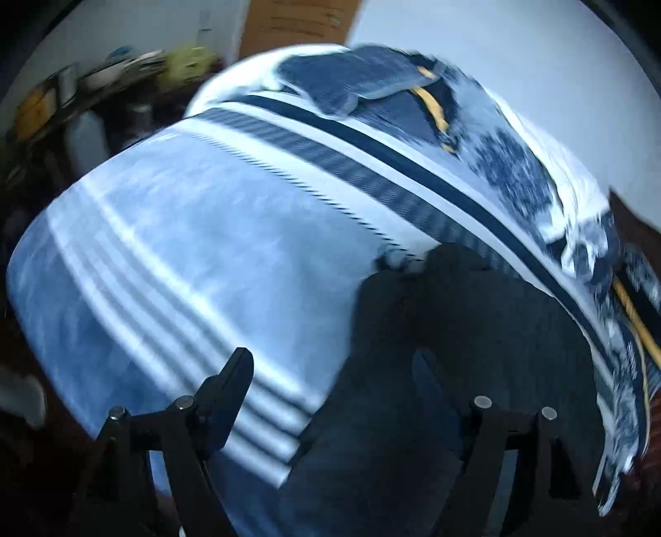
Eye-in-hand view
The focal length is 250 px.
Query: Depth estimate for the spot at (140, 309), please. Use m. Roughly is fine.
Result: About 0.19 m.
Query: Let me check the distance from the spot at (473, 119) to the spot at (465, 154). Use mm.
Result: About 133 mm.
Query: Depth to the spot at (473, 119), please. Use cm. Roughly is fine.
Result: About 61 cm.
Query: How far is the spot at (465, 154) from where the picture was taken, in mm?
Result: About 687 mm.
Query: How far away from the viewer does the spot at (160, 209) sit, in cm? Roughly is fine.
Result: About 25 cm.
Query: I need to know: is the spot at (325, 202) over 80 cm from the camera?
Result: No.
